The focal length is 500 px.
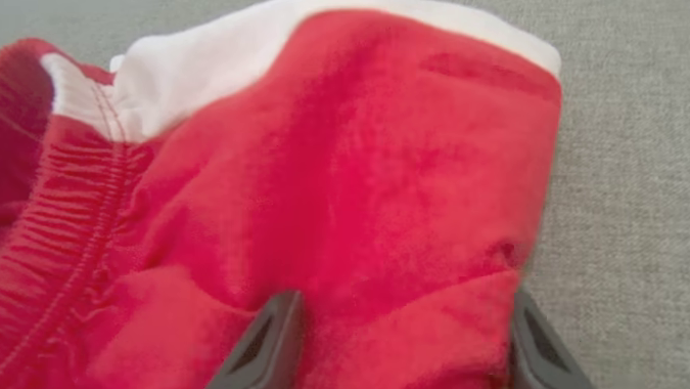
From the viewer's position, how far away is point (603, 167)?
0.424 ft

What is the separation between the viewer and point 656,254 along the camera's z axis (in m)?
0.107

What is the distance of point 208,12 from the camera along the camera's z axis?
0.270m

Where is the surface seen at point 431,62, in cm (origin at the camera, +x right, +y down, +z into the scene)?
(2.0, -3.0, 12.2)

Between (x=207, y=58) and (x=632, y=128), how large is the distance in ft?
0.381

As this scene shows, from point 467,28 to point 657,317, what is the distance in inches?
3.25

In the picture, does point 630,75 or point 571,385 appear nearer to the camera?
point 571,385

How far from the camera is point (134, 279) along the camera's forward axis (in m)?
0.123

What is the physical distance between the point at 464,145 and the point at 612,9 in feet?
0.364

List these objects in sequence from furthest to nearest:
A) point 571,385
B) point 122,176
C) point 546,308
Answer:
point 122,176, point 546,308, point 571,385

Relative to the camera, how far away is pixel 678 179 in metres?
0.119

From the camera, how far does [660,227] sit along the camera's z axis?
111 mm

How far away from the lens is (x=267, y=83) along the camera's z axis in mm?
128

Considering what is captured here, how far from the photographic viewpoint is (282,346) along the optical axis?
93mm

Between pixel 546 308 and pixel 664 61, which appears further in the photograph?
pixel 664 61

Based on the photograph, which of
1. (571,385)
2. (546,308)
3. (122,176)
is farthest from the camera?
(122,176)

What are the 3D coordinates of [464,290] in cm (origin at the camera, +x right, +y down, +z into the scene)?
(2.3, 1.8, 9.3)

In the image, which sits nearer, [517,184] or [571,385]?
[571,385]

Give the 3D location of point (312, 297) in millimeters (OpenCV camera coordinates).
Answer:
(-7, 23, 112)

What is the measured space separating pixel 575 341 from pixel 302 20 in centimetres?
9.9

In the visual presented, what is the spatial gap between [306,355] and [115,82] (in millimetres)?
101

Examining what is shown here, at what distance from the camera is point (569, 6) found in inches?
7.39

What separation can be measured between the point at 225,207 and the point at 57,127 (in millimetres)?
55
